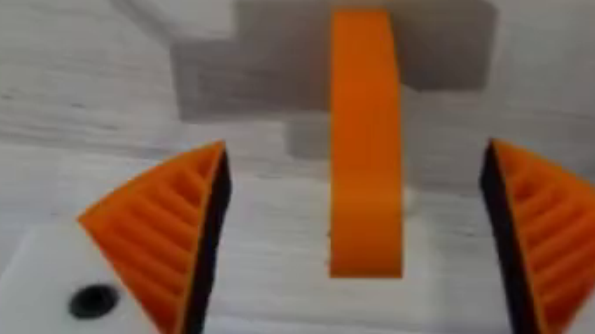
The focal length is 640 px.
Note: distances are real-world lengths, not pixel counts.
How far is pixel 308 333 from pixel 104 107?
0.490 feet

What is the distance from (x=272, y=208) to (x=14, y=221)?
0.11 metres

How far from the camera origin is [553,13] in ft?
0.70

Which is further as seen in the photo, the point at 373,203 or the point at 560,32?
the point at 560,32

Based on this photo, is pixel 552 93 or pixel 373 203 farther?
pixel 552 93

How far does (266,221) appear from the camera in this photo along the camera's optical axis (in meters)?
0.28

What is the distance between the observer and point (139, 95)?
24.3cm

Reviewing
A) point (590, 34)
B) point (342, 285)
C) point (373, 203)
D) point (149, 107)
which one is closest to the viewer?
point (373, 203)

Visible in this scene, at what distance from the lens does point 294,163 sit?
10.17 inches

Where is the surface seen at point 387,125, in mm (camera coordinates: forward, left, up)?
(174, -25, 12)

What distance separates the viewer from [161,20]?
0.735ft

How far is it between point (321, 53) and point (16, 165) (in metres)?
0.13

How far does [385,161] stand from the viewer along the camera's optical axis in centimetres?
17.1

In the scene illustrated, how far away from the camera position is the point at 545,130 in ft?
0.80

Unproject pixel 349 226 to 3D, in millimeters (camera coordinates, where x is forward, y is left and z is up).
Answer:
(167, -14, -15)

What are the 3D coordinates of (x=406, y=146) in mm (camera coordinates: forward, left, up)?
(250, -43, 8)

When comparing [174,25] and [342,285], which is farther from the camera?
[342,285]

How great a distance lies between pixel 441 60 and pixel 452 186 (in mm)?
59

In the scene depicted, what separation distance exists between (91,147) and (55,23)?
0.05m

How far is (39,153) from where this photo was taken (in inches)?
10.26

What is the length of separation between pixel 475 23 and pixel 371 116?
70mm

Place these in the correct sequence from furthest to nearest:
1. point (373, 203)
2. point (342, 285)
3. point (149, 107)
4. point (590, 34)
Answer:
point (342, 285), point (149, 107), point (590, 34), point (373, 203)

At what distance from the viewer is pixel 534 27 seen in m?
0.22
